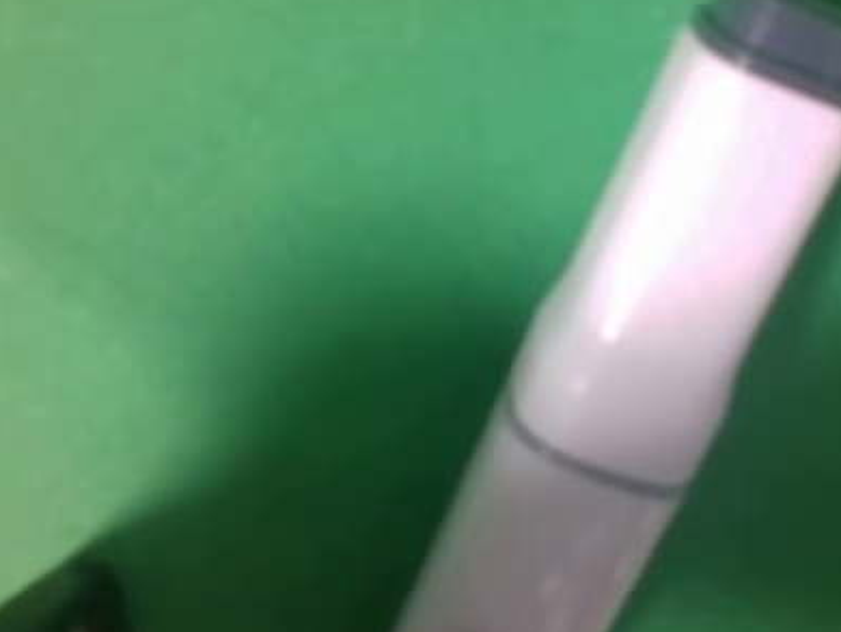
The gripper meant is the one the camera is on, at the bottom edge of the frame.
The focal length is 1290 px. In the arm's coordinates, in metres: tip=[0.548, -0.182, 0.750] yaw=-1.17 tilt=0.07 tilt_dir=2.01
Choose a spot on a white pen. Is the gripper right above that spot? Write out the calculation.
White pen: pixel (607, 421)
Going straight down, the gripper lands at: (626, 622)
Gap right in the picture ≈ -0.001 m
Gap up in the picture ≈ 0.028 m
Picture right, in the arm's axes = (cos(yaw), sin(yaw)) = (cos(-1.17), sin(-1.17)) = (0.390, -0.921)
Picture up, in the arm's axes = (-sin(yaw), cos(yaw)) = (0.921, 0.390)
Move = gap right * picture right + gap up * picture up = -0.001 * (0.390, -0.921) + 0.028 * (0.921, 0.390) = (0.025, 0.012) m
Goal = tip + move = (0.548, -0.182) + (0.025, 0.012) = (0.573, -0.170) m
Distance to move = sqrt(0.025^2 + 0.012^2) = 0.028 m
Lined up (within 0.02 m)? 0.028 >= 0.02, so no
